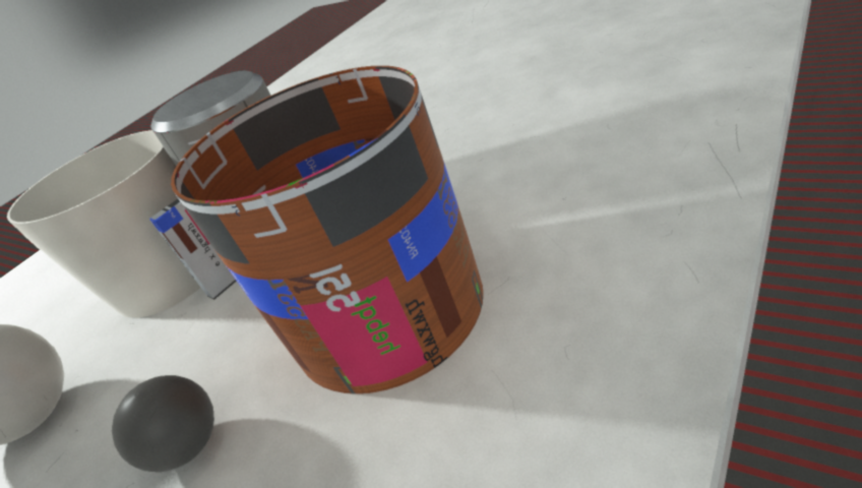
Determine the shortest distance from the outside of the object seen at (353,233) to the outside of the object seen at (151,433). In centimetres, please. 4cm
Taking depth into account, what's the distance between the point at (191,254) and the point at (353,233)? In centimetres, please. 18cm
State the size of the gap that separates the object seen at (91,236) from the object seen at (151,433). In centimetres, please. 11cm
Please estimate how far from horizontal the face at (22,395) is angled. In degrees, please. 89°
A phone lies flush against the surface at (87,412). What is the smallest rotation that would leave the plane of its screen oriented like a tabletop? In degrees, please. 0°
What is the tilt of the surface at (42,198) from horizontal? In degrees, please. 88°
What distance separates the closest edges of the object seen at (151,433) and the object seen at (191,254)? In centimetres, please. 9cm
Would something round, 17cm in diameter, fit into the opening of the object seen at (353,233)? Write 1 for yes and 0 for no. 0
